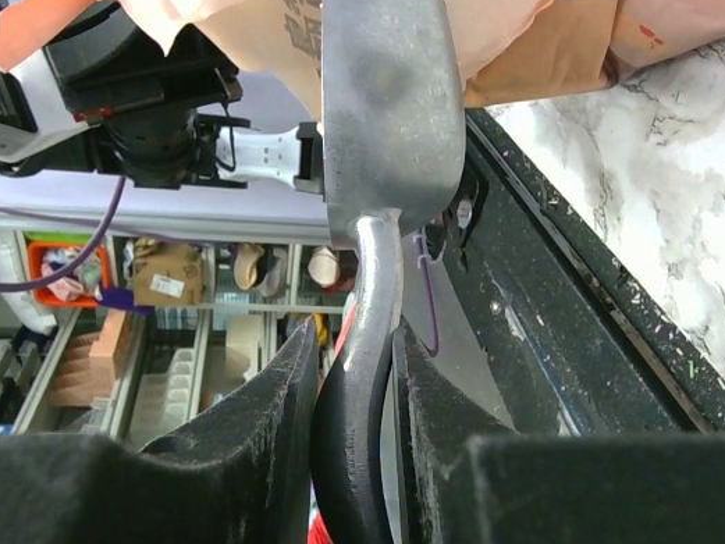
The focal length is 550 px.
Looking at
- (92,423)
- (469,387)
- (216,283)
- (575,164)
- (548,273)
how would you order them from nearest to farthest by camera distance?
(575,164) → (548,273) → (469,387) → (92,423) → (216,283)

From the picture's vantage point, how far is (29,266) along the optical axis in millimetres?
2459

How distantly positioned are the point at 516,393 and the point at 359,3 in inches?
12.39

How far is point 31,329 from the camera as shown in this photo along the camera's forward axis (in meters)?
2.695

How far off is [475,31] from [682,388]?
186 millimetres

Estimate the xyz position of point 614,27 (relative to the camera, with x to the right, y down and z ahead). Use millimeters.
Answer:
(112, -109, 234)

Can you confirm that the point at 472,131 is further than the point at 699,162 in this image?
Yes

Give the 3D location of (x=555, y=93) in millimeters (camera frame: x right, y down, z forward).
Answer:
(99, -91, 273)

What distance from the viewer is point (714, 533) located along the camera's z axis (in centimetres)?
3.0

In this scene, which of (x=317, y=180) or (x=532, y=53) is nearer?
(x=532, y=53)

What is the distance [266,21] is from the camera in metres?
0.226

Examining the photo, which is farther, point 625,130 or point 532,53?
point 625,130

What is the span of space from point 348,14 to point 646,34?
0.156 m

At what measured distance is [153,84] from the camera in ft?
1.019

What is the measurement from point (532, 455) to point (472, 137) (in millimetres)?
499

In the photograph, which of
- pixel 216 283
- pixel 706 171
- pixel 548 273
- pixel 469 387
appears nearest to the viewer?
pixel 706 171

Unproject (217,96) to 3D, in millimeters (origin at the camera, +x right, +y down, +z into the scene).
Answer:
(-87, -106, 329)

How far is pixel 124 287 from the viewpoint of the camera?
8.280 feet

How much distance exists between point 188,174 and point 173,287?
2193mm

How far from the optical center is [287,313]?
9.528 feet

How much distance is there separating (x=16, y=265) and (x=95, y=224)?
6.553ft

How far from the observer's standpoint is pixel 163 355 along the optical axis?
2882mm

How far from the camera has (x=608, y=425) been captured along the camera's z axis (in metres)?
0.295
